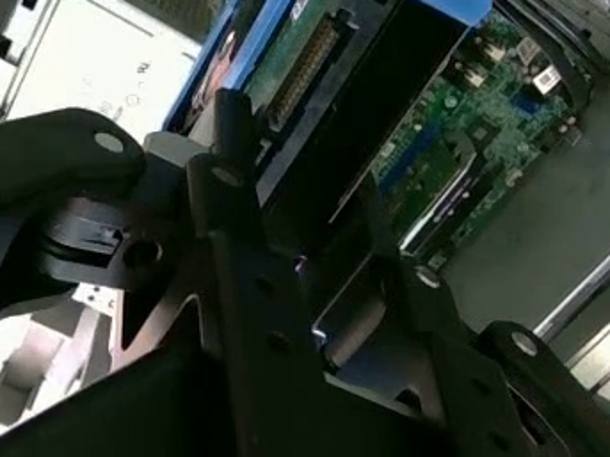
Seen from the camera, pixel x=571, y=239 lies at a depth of forty-five centimetres.
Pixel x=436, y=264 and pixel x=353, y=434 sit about forty-nine centimetres from each other.
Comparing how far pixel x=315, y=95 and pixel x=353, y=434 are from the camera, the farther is pixel x=315, y=95.
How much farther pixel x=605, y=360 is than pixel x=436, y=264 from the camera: nine centimetres.
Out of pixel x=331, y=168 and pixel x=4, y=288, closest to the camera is pixel x=4, y=288.
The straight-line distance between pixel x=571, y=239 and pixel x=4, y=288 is forty-one centimetres.
